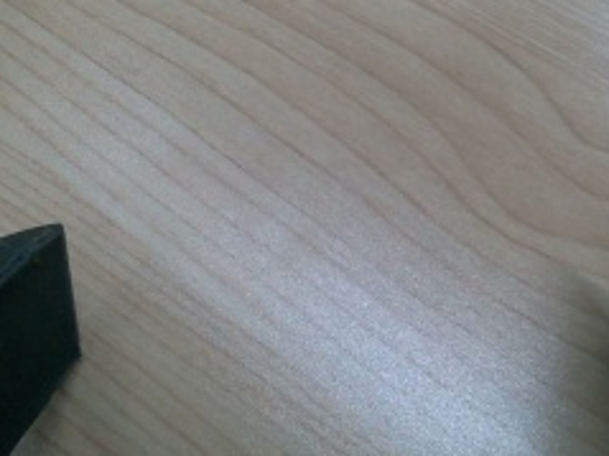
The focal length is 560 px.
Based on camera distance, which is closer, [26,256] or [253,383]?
[26,256]

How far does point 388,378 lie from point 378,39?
75 millimetres

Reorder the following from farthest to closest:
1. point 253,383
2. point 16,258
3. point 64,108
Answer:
point 64,108, point 253,383, point 16,258

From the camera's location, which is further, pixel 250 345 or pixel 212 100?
pixel 212 100

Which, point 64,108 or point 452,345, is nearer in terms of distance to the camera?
point 452,345

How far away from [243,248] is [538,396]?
57 mm

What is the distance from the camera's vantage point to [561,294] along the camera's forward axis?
101 mm

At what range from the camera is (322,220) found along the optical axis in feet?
0.35

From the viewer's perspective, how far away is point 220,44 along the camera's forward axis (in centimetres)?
12.5

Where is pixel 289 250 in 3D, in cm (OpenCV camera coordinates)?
(-0.3, 0.4, 10.4)

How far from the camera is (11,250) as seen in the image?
72mm

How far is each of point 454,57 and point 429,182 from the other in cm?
3.4

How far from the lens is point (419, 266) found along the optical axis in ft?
0.34

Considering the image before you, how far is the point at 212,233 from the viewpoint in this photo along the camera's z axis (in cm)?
10.5

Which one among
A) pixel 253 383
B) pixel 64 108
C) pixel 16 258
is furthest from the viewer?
pixel 64 108

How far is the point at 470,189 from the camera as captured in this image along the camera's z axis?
0.11m

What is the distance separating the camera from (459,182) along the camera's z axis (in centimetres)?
11.0

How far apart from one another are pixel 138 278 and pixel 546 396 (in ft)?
0.24

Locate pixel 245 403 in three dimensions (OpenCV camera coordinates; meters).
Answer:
(-0.010, 0.029, 0.092)

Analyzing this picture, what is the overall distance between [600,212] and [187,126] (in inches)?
3.31

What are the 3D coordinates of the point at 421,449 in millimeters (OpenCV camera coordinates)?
(19, 35, 90)

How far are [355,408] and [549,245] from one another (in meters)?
0.05

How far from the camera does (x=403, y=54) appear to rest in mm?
124
